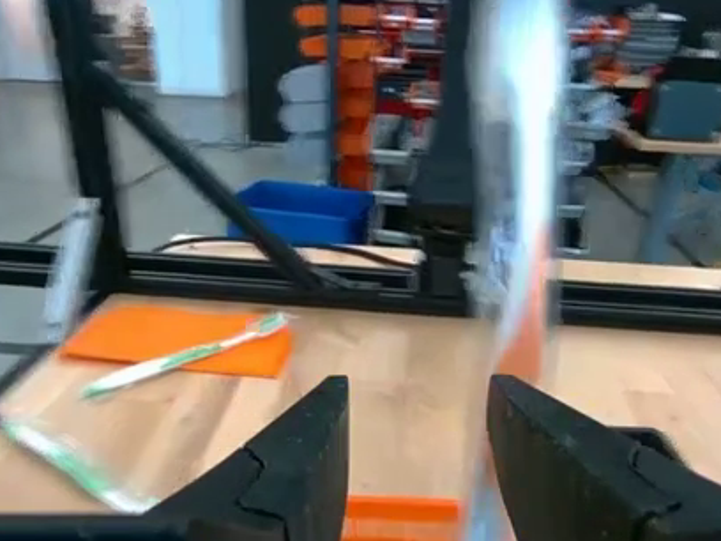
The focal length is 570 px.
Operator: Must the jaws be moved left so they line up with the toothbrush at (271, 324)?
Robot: yes
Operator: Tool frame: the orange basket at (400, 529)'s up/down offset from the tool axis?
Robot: 6.5in down
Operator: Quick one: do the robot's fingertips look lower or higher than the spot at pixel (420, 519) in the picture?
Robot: higher
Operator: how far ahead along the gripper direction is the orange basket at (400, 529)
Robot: about 5.7in
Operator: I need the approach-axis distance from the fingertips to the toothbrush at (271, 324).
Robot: about 16.0in
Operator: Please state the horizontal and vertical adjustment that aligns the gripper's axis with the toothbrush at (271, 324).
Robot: 3.8in left, then 6.2in down
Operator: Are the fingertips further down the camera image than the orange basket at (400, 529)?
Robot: no
